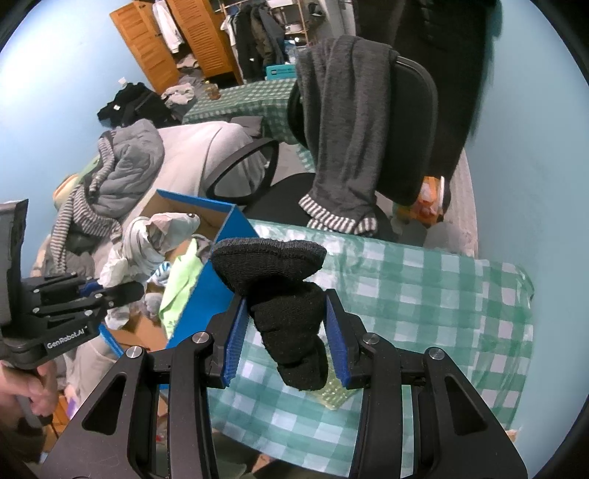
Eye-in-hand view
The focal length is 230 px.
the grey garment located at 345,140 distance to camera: 54 centimetres
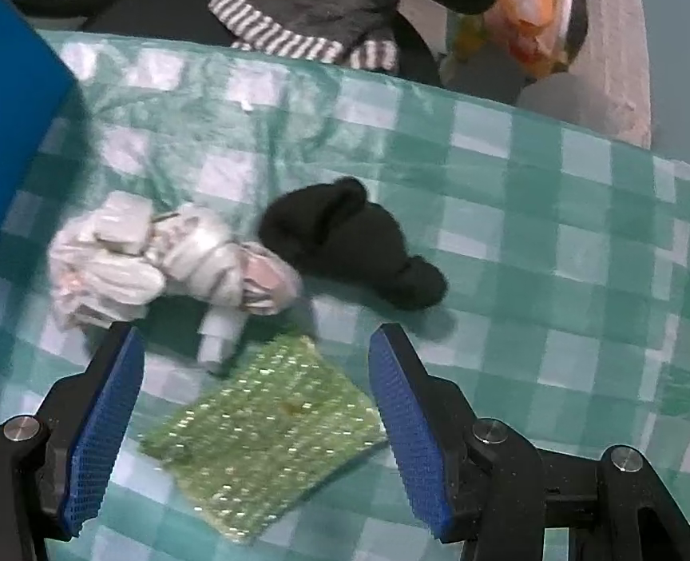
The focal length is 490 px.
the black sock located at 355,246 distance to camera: 23 centimetres
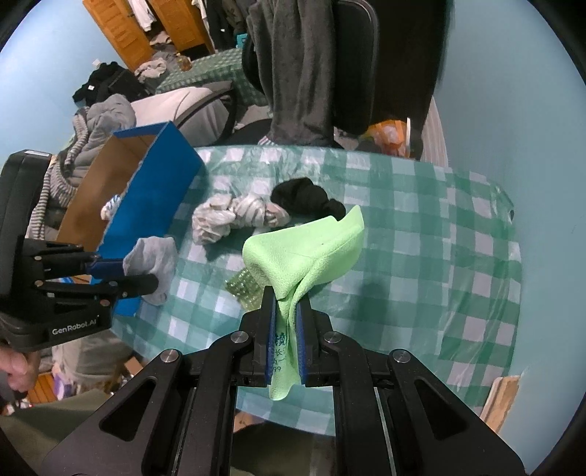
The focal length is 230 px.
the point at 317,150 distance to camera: 34 centimetres
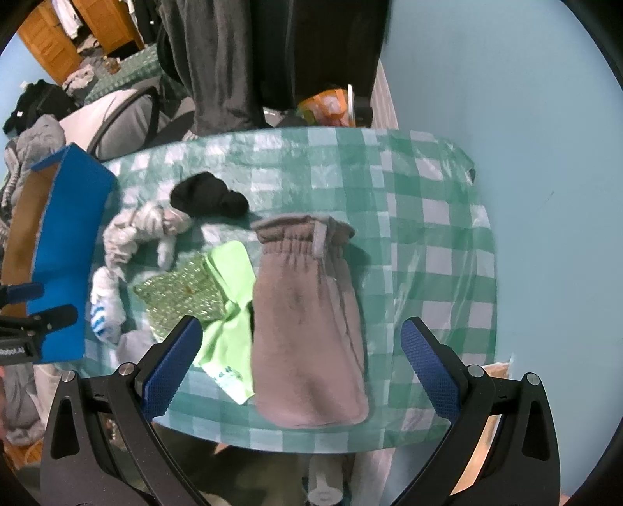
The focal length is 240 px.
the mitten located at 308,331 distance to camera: 19 centimetres
